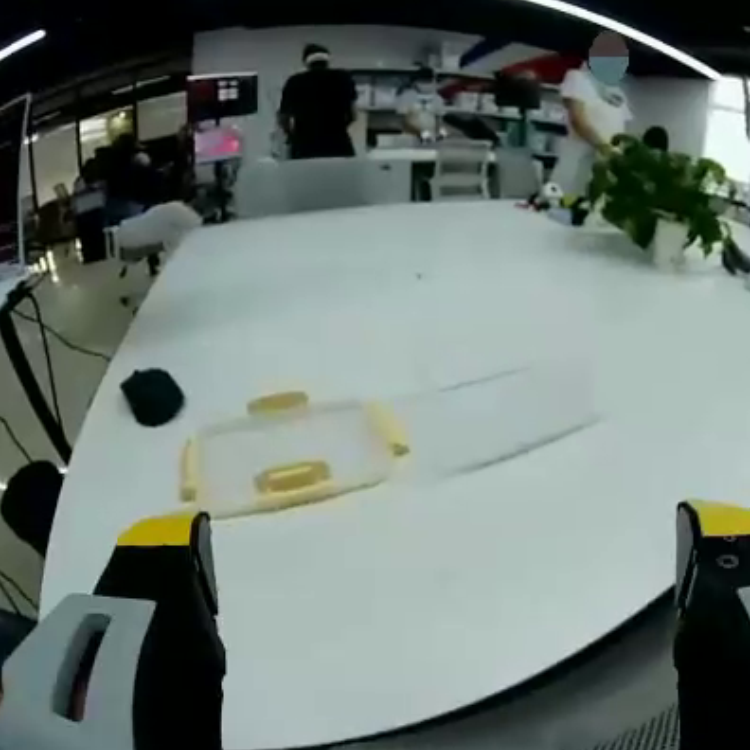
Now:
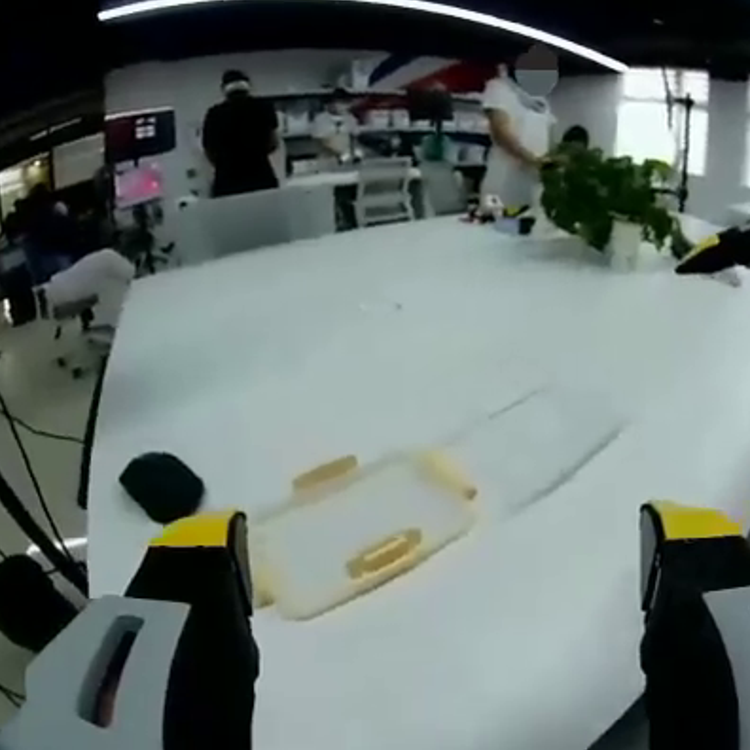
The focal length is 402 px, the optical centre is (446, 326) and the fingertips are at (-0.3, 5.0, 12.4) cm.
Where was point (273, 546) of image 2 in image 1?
[212, 457]
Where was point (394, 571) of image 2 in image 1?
[303, 498]
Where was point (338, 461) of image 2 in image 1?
[288, 394]
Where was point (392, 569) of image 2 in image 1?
[301, 495]
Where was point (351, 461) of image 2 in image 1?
[301, 397]
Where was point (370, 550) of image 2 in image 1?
[276, 470]
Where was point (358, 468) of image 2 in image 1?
[308, 406]
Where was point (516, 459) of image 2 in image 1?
[461, 429]
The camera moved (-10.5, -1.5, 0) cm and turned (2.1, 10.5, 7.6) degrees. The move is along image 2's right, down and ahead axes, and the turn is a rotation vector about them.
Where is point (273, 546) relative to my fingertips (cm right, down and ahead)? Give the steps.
In image 1: (212, 457)
Lens distortion: too large to triangulate
Depth by eye ≈ 26.2 cm
Right of the camera ≈ -13.7 cm
Down from the camera ≈ 17.4 cm
From the fingertips = (right, down, depth) - fingertips = (-13.7, 17.4, 26.2) - (-0.3, 5.0, 12.4) = (-13.4, 12.4, 13.8) cm
Between the fingers? no
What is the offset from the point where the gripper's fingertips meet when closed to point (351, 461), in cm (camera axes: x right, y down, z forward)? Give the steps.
In image 1: (301, 397)
Lens distortion: small
Without the rotation = (301, 397) rotated by (-2.1, -10.5, -7.6) degrees = (223, 445)
Shift in x = 223 - 351 = -128 px
Pixels from centre = 223 - 446 = -223 px
Depth = (focal length · move right - pixels from centre · move ahead) / shift = (402 · (-10.5) - (-223) · 0) / (-128) = (-4221 - 0) / (-128) = -4221 / (-128) = 33.0 cm
Right of the camera ≈ -8.3 cm
Down from the camera ≈ 11.7 cm
From the fingertips = (right, down, depth) - fingertips = (-8.3, 11.7, 33.0) - (-0.3, 5.0, 12.4) = (-8.0, 6.7, 20.6) cm
Between the fingers? no
